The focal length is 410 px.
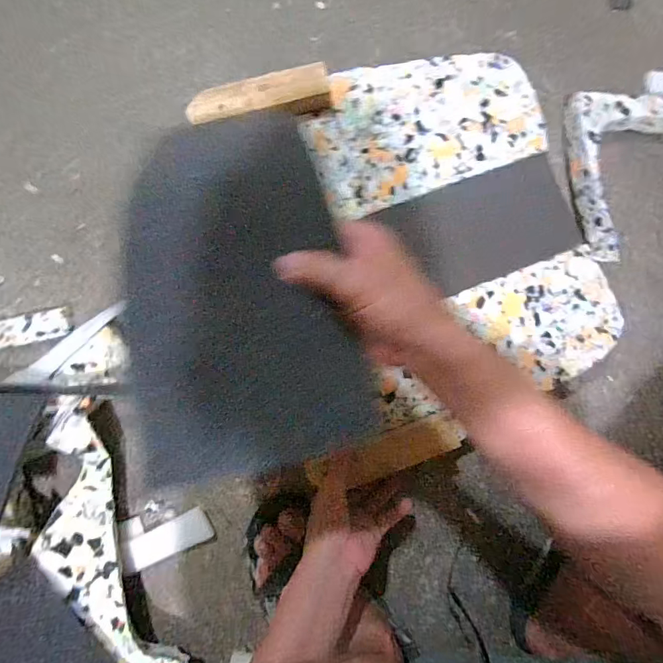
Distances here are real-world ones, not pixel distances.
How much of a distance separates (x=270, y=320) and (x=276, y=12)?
17.01 inches

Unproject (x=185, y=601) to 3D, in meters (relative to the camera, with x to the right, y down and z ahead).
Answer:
(-0.177, 0.327, 0.502)

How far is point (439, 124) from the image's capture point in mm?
527

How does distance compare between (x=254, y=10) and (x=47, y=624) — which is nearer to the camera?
(x=47, y=624)

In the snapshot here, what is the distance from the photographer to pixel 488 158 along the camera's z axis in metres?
0.528

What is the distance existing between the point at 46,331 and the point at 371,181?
43.6 cm

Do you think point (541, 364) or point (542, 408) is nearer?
point (542, 408)

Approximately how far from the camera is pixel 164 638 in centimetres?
49.3

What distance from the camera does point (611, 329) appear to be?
51.5cm

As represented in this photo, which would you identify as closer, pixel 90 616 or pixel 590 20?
pixel 90 616

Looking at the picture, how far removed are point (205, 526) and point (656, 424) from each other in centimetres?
60.6

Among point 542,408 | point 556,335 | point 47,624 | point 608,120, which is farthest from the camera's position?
point 608,120

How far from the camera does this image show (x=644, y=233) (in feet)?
1.933

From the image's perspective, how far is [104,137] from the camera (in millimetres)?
549

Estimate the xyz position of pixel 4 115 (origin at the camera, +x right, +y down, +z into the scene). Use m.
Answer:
(-0.423, -0.280, 0.537)

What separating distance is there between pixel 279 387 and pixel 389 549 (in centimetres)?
24.5

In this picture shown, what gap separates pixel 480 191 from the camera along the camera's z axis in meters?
0.522

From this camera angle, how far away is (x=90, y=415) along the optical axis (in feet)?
1.485

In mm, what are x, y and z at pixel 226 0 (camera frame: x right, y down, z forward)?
(-146, -458, 574)

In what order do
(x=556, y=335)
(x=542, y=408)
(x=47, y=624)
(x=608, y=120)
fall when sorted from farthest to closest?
1. (x=608, y=120)
2. (x=556, y=335)
3. (x=47, y=624)
4. (x=542, y=408)

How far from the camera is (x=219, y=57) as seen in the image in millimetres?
570

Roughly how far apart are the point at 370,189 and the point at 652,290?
0.424 m

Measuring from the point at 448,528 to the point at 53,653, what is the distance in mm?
446
